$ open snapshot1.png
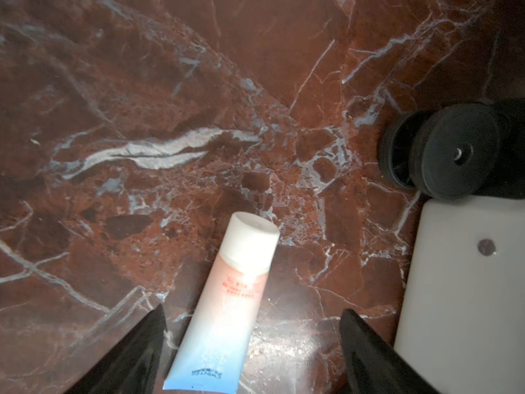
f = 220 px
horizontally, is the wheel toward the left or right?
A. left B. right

B

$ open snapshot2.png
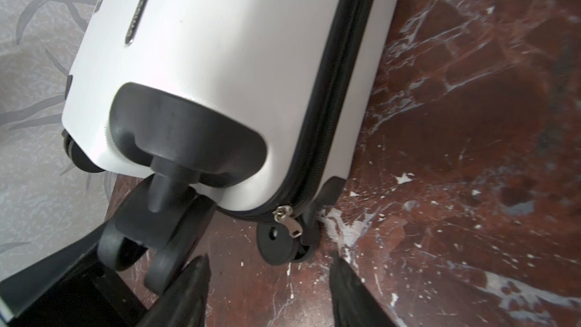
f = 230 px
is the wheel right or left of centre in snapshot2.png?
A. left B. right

A

